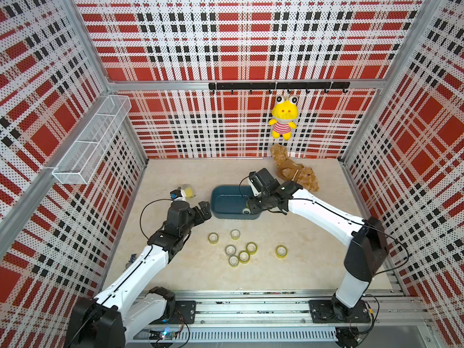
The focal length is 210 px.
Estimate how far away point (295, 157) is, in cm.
128.7
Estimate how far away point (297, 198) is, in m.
0.570
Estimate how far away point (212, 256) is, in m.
0.886
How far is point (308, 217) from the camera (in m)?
0.562
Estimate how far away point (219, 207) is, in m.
1.033
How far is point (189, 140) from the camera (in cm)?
120.5
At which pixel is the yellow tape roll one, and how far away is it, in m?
(213, 238), 0.924 m
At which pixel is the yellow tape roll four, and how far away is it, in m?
(251, 247), 0.904 m
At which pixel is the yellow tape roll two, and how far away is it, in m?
(235, 234), 0.939 m
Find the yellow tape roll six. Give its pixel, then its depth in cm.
(244, 257), 87.7 cm
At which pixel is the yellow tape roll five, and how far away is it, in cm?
(233, 261), 86.9 cm
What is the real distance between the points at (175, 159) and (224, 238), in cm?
59.6
